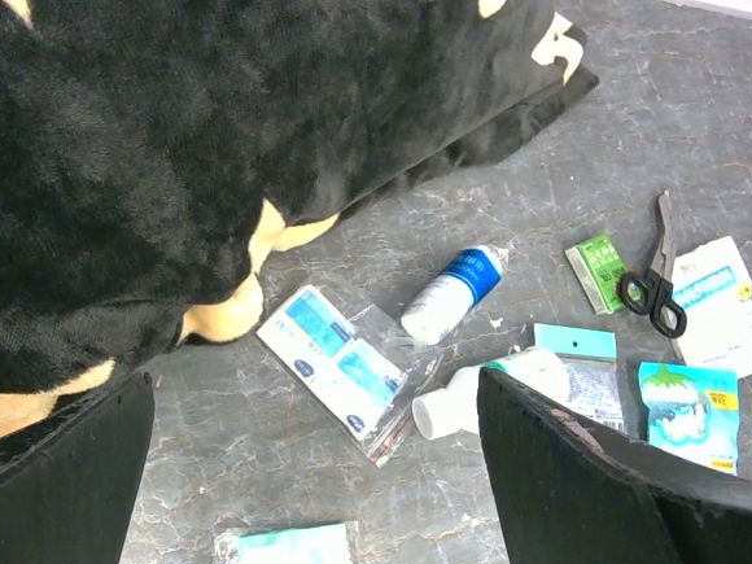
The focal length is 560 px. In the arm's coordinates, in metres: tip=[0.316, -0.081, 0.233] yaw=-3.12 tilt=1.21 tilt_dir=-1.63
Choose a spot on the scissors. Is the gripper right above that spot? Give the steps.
Scissors: pixel (645, 291)
Going straight down, the gripper lands at: (243, 449)
Error right in the picture: about 0.302 m
Error up in the picture: about 0.119 m
Picture right, in the arm's axes = (cos(yaw), sin(yaw)) = (cos(-3.12), sin(-3.12)) = (-1.000, -0.022)
Picture up, in the arm's axes = (-sin(yaw), cos(yaw)) = (0.022, -1.000)
Move = error right * picture right + error up * picture up = 0.302 * (-1.000, -0.022) + 0.119 * (0.022, -1.000) = (-0.299, -0.126) m
Goal = tip + move = (0.316, -0.081) + (-0.299, -0.126) = (0.017, -0.207) m
Length of the move = sqrt((-0.299)^2 + (-0.126)^2) = 0.324 m
Lined up (within 0.02 m)? 0.324 >= 0.02, so no
